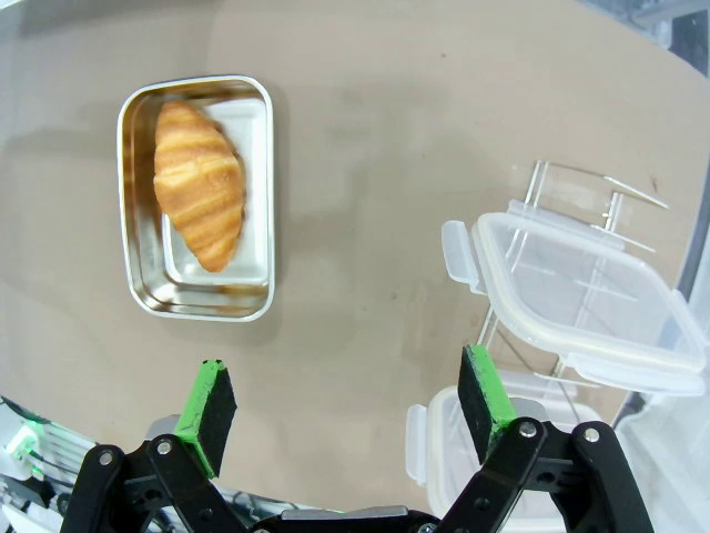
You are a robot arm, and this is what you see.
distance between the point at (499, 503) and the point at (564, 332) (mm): 149
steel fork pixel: Not in the image
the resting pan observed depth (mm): 318
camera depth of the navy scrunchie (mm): Navy scrunchie not visible
